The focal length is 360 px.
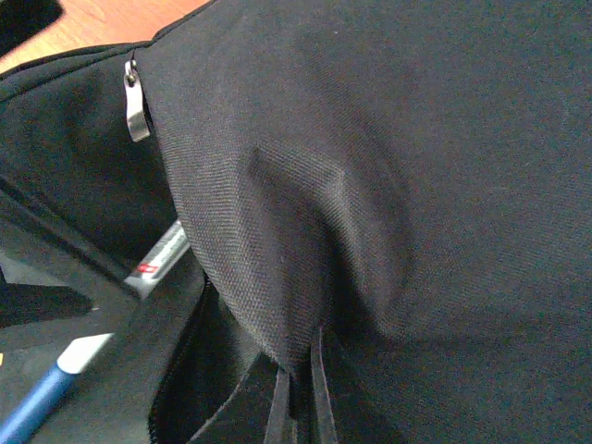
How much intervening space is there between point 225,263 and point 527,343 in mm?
122

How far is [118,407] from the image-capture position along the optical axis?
5.64 inches

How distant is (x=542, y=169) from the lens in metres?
0.160

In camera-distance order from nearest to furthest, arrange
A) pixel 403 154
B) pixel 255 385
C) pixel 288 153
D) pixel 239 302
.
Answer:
1. pixel 255 385
2. pixel 239 302
3. pixel 288 153
4. pixel 403 154

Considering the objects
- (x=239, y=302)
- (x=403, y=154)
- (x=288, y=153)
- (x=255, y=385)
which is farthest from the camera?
(x=403, y=154)

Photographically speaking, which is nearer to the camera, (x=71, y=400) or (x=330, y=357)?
(x=330, y=357)

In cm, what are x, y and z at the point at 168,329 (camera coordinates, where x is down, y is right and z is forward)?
(4.7, -5.5, 15.6)

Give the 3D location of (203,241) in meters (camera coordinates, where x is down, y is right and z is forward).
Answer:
(0.006, -0.027, 0.106)

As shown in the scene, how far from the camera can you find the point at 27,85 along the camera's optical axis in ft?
0.593

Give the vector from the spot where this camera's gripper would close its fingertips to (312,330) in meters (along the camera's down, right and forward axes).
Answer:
(-0.007, 0.003, -0.005)

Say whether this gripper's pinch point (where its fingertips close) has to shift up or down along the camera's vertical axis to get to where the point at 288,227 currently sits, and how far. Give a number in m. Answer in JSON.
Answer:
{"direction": "up", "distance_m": 0.032}

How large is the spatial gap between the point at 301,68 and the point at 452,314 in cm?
12.0

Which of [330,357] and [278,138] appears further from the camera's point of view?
[278,138]

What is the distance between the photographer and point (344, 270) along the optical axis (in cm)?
12.7

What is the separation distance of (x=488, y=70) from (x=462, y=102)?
2.4cm

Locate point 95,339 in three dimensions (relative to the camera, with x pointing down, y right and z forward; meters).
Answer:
(0.045, -0.076, 0.135)

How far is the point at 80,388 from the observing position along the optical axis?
0.485 feet

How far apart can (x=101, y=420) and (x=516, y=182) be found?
20.0cm

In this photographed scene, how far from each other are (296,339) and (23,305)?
99 millimetres

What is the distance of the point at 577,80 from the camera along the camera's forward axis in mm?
174

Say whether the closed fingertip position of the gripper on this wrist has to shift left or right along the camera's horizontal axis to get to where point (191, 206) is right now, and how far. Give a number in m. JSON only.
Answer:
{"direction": "left", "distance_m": 0.034}

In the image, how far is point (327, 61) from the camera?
16.9 centimetres

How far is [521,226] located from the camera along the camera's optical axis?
0.151 meters

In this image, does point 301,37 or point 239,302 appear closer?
point 239,302

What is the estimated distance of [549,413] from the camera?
130 millimetres

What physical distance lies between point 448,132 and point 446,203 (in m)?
0.036

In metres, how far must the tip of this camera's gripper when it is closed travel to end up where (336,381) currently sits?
0.030
